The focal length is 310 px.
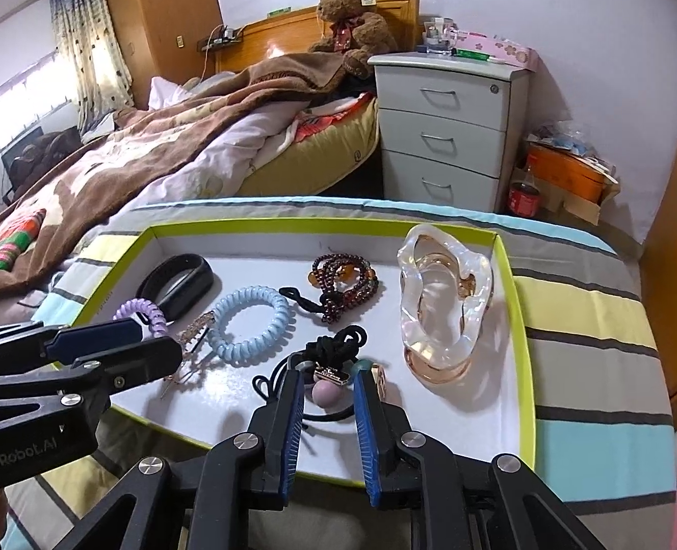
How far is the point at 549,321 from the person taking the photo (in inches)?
6.54

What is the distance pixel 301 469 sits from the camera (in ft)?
0.400

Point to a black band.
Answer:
(178, 279)

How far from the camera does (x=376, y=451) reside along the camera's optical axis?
7.2cm

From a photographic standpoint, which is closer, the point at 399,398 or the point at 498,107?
the point at 399,398

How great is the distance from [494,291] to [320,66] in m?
1.034

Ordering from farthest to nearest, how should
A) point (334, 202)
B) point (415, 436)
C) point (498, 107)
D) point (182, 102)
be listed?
point (182, 102), point (498, 107), point (334, 202), point (415, 436)

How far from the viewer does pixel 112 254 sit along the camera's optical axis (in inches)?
11.14

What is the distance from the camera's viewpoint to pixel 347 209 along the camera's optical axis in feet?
0.881

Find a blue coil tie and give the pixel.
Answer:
(250, 327)

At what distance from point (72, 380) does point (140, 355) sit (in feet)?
0.127

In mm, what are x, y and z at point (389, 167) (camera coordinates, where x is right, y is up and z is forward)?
(165, 350, 970)

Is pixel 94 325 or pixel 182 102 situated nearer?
pixel 94 325

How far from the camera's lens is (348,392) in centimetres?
14.4

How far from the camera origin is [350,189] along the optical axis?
1105 mm

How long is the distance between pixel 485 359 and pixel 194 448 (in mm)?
163

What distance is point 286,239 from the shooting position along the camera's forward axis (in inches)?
8.76

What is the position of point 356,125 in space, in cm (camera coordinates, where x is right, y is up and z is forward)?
(5.5, 44.5, 85.9)

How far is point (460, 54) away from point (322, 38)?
0.506 meters

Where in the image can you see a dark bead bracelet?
(344, 286)
